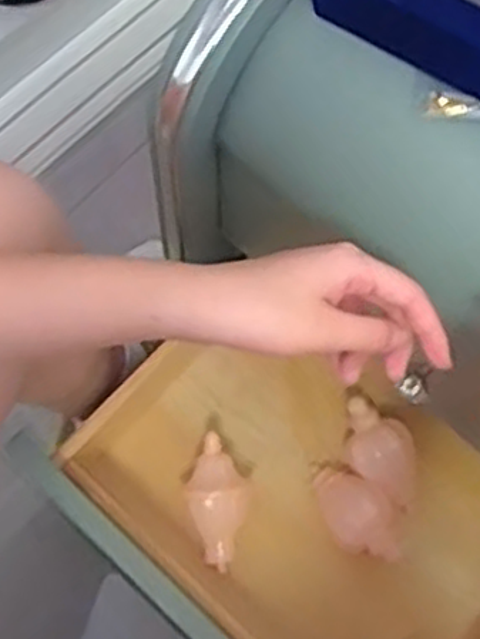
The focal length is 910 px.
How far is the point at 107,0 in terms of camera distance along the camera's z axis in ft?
3.35

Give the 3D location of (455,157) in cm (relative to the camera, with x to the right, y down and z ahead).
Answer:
(12.6, -9.5, 52.1)

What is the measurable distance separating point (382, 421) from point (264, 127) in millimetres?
274

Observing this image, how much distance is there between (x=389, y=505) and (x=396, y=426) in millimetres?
60

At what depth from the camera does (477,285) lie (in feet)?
1.76

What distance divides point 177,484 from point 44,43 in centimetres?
54.8

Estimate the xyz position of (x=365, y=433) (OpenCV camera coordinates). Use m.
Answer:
(0.098, 0.087, 0.714)

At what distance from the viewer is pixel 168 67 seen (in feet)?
1.70

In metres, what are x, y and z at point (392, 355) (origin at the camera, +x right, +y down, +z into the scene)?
(0.077, 0.017, 0.457)

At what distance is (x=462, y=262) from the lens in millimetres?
537

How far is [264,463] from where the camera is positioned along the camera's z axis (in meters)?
0.75

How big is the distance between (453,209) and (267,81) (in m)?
0.14

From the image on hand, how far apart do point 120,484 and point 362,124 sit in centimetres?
36.4

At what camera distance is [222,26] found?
502mm

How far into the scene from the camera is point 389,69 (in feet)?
1.65

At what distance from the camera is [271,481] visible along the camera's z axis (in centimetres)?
74.3

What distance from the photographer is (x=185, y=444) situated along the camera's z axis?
29.34 inches

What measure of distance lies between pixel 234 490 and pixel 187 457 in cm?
6.9
